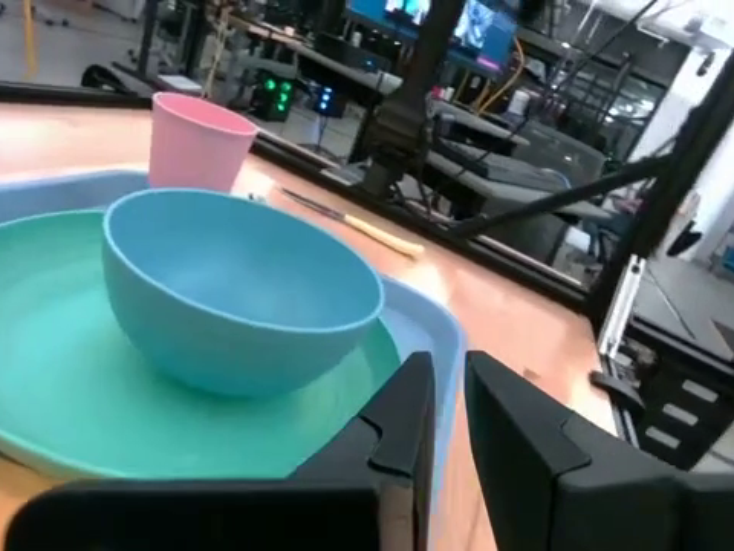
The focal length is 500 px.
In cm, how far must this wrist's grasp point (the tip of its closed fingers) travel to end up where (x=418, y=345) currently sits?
30.9

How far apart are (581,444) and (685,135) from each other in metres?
0.669

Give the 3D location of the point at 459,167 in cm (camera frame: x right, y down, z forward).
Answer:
(17.9, -20.7, 94.7)

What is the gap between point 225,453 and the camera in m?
0.245

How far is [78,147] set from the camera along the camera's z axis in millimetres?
539

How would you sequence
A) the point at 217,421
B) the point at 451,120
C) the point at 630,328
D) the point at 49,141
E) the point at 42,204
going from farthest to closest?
the point at 451,120 → the point at 630,328 → the point at 49,141 → the point at 42,204 → the point at 217,421

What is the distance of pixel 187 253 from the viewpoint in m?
0.311

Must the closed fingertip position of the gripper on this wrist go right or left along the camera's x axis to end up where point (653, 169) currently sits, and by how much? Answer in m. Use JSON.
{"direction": "right", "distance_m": 0.347}

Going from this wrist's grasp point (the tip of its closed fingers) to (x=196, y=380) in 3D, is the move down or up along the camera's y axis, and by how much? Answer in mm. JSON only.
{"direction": "down", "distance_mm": 31}

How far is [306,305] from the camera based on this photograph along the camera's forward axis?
324mm

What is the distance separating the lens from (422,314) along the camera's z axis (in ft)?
1.448

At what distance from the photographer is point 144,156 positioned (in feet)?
1.940

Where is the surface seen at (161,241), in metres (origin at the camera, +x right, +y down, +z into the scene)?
(-0.119, -0.020, 0.295)

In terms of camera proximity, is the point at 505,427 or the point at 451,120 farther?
the point at 451,120

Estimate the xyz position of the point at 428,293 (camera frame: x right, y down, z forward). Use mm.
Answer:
(69, 19, 544)

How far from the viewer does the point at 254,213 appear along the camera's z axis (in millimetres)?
331

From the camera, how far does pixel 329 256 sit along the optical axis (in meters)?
0.327

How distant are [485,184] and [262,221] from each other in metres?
0.671

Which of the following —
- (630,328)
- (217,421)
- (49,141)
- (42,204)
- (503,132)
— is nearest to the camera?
(217,421)

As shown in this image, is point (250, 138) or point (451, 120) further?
point (451, 120)

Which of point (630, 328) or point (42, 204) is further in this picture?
point (630, 328)

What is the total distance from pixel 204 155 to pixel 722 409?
0.710 metres

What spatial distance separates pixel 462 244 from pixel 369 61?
0.797 m

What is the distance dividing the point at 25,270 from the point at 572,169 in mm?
2038

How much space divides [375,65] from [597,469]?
4.561ft

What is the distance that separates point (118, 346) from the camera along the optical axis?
286 mm

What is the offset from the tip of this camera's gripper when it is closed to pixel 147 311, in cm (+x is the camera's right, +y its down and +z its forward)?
(-11.2, -0.5, 11.2)
